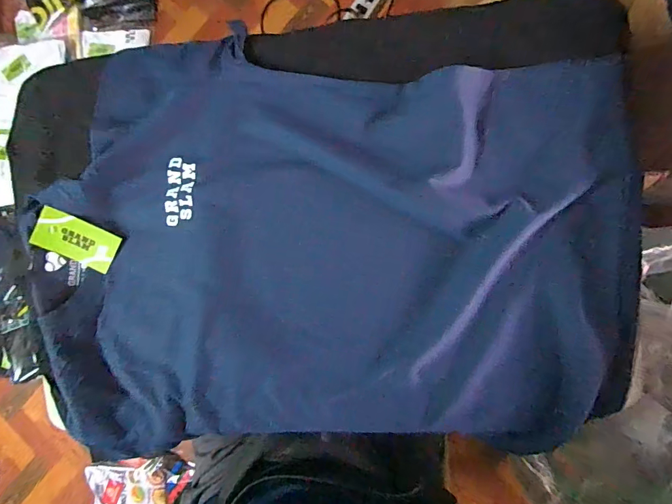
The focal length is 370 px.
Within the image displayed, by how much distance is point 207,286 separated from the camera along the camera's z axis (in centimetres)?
46.5

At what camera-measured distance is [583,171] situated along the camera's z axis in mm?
400

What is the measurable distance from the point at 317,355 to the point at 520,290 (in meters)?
0.248

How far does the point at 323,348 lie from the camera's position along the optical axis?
0.463m

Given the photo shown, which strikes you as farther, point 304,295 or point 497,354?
point 304,295

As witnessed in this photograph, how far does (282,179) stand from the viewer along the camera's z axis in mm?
461

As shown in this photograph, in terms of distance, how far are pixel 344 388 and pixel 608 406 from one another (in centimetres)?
29.1

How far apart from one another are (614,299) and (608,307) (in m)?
0.012

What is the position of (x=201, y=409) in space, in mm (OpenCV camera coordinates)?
(-167, 195, 461)

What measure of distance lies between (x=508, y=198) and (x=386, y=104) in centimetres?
17.5

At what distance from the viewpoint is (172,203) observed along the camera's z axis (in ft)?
1.489

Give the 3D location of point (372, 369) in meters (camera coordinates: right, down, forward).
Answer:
(0.044, 0.141, 0.448)

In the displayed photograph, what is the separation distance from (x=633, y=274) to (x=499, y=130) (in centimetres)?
21.6

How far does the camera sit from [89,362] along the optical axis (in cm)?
46.5

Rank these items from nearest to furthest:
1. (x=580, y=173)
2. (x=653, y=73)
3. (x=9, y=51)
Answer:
(x=580, y=173), (x=653, y=73), (x=9, y=51)

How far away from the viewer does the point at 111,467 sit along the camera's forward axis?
3.794ft

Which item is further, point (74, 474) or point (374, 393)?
point (74, 474)

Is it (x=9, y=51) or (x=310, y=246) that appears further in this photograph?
(x=9, y=51)

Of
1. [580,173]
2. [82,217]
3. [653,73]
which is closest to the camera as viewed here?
[580,173]

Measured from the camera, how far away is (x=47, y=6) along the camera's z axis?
120.0 cm

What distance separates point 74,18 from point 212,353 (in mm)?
1323

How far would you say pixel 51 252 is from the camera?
1.486ft

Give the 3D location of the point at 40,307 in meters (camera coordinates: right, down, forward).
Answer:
(-0.353, 0.066, 0.447)
